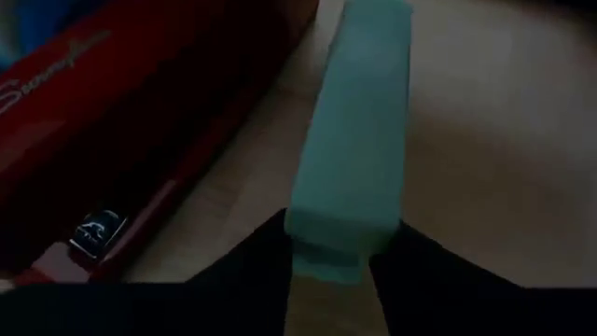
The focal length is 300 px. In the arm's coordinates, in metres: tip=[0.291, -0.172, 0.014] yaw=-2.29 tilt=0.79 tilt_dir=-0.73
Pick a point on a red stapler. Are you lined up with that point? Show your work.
Red stapler: pixel (103, 121)
Spot straight below the gripper: (328, 221)
Gap right in the image ≈ -0.069 m
Gap up in the image ≈ 0.022 m
Image right, in the arm's axes = (cos(yaw), sin(yaw)) = (cos(-2.29), sin(-2.29)) = (-0.659, -0.752)
Image up, in the arm's axes = (-sin(yaw), cos(yaw)) = (0.752, -0.659)
Move = gap right × image right + gap up × image up = -0.069 × (-0.659, -0.752) + 0.022 × (0.752, -0.659) = (0.062, 0.037) m
New position = tip + move = (0.291, -0.172) + (0.062, 0.037) = (0.353, -0.135) m
Distance to move = √(0.062² + 0.037²) = 0.072 m
Lined up (within 0.02 m)? 0.072 ≥ 0.02, so no
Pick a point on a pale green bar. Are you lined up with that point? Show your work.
Pale green bar: pixel (354, 160)
Spot straight below the gripper: (328, 221)
Gap right in the image ≈ 0.004 m
Gap up in the image ≈ 0.009 m
Image right, in the arm's axes = (cos(yaw), sin(yaw)) = (cos(-2.29), sin(-2.29)) = (-0.659, -0.752)
Image up, in the arm's axes = (-sin(yaw), cos(yaw)) = (0.752, -0.659)
Move = gap right × image right + gap up × image up = 0.004 × (-0.659, -0.752) + 0.009 × (0.752, -0.659) = (0.004, -0.009) m
New position = tip + move = (0.291, -0.172) + (0.004, -0.009) = (0.295, -0.181) m
Distance to move = √(0.004² + (-0.009)²) = 0.010 m
Lined up (within 0.02 m)? 0.010 < 0.02, so yes
